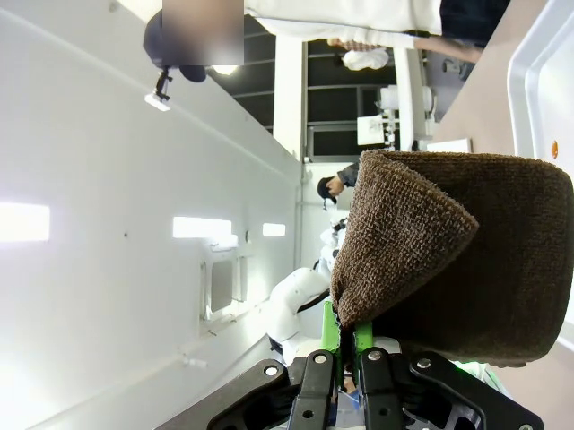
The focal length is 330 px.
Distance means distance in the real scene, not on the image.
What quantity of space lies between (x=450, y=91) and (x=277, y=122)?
343.4 centimetres

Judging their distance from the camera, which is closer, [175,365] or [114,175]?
[114,175]

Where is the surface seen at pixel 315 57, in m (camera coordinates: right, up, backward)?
(0.677, 3.419, -6.102)

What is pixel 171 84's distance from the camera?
241.6 centimetres

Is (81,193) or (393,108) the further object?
(393,108)

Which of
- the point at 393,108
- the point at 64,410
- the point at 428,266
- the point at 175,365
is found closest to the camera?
the point at 428,266

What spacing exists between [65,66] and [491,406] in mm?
2053

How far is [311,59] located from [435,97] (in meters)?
3.001

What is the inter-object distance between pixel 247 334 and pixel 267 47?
523.6 cm

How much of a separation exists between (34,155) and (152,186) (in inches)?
40.66

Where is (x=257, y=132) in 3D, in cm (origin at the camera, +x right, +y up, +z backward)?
(-33.0, 125.8, -432.8)

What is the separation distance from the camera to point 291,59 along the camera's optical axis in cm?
576.4

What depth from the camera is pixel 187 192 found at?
2.739 m

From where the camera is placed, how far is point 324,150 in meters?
6.438

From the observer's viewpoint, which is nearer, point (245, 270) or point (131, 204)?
point (131, 204)

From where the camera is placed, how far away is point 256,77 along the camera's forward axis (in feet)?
19.405

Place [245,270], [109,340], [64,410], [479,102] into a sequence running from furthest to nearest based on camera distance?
1. [245,270]
2. [109,340]
3. [64,410]
4. [479,102]

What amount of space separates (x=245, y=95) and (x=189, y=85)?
3.545 m

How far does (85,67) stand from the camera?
5.051ft

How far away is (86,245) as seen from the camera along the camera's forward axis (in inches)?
65.52

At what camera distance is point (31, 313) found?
1.242 m

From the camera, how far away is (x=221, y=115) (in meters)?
3.291

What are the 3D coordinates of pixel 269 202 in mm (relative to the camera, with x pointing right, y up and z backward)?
(-182, 325, -4694)
